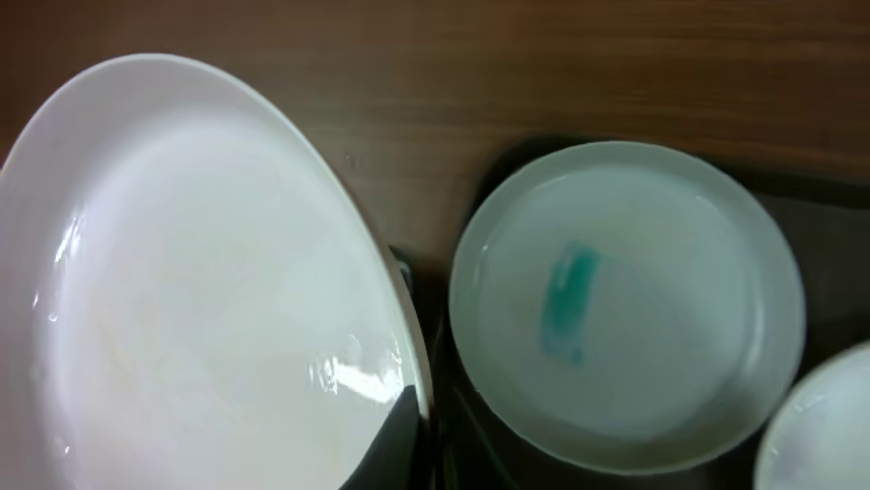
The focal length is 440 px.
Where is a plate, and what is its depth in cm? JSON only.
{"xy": [627, 293], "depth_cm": 26.3}
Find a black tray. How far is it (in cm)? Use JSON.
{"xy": [817, 204], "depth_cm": 24.9}
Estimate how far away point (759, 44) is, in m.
0.269
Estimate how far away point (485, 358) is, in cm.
27.8
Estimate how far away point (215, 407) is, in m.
0.130
